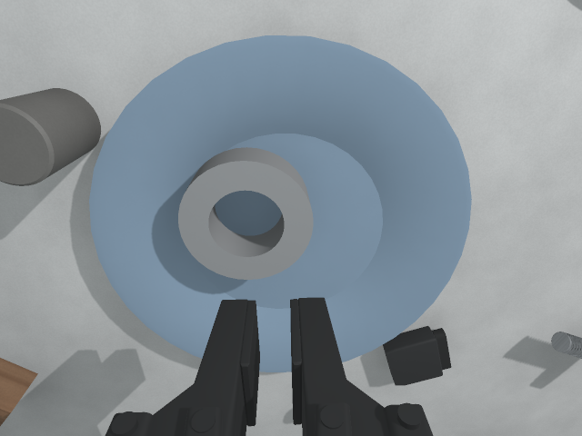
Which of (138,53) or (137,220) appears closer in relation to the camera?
(138,53)

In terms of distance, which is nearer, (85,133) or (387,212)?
(85,133)

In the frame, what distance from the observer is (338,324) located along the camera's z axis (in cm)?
19.6

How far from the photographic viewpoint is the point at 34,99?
12.2 cm

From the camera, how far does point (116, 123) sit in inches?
5.36

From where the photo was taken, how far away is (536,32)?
0.143 meters

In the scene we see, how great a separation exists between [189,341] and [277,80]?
0.463 ft

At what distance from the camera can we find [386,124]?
145mm

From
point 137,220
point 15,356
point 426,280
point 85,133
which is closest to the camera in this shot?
point 85,133

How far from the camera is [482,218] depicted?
0.595 feet

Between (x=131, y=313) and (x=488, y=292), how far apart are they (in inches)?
8.06

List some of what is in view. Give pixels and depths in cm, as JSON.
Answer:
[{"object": "plate", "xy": [347, 166], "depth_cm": 16.1}, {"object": "plug", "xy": [417, 355], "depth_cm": 20.8}, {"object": "cylinder", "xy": [44, 134], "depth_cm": 11.4}]

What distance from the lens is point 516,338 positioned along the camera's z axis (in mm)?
222

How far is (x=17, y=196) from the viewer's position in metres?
0.163

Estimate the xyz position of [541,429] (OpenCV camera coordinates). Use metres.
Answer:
(0.191, 0.161, 0.268)

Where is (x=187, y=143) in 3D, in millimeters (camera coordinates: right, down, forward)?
(-43, -31, 147)

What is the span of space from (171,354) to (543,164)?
0.744 feet

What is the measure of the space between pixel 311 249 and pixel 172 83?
99 mm
